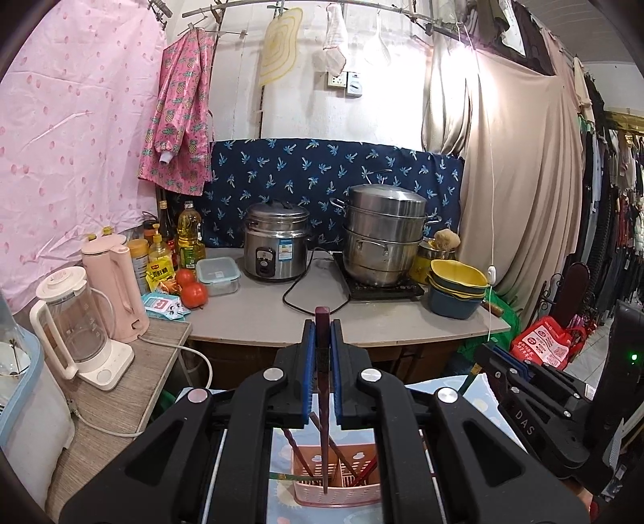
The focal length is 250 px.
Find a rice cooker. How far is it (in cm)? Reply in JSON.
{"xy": [278, 250], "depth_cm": 83.4}
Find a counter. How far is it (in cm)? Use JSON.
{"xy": [382, 319], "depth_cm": 74.3}
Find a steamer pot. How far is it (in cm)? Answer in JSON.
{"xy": [384, 234], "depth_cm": 75.5}
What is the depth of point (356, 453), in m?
0.27
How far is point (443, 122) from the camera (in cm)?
96.8
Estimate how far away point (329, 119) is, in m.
1.04
